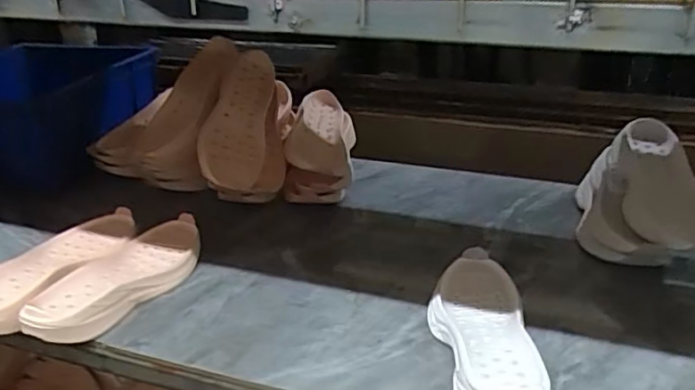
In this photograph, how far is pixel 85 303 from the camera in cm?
70.2

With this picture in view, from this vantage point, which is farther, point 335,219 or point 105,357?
point 335,219

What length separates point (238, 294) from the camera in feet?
2.499

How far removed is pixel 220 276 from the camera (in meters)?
0.792

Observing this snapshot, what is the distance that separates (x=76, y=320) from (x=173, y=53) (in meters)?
0.837

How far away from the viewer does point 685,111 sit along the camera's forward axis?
198.0 centimetres

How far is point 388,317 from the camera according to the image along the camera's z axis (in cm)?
70.5

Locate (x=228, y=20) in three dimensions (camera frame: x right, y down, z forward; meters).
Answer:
(-0.091, -0.134, 0.449)

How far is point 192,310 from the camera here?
28.58 inches

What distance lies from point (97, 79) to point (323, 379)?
36.13 inches

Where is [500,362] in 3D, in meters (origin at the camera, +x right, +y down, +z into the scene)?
(0.154, 0.169, 0.593)

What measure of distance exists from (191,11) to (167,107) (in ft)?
2.232

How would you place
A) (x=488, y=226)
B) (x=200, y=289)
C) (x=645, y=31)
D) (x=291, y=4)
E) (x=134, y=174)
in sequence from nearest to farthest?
(x=645, y=31) < (x=291, y=4) < (x=200, y=289) < (x=488, y=226) < (x=134, y=174)

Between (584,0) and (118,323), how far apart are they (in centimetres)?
59.4

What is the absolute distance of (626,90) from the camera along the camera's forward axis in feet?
6.559

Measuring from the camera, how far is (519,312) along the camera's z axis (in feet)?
2.172

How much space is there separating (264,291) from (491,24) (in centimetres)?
49.7

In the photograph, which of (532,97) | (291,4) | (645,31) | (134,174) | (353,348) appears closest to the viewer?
(645,31)

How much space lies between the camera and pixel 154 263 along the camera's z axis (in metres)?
0.794

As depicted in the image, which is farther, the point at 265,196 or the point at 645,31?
the point at 265,196

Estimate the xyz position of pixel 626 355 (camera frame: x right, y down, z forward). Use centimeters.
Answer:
(30.4, 17.5, 64.0)

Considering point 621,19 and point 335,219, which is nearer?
point 621,19

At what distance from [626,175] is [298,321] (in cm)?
54.0
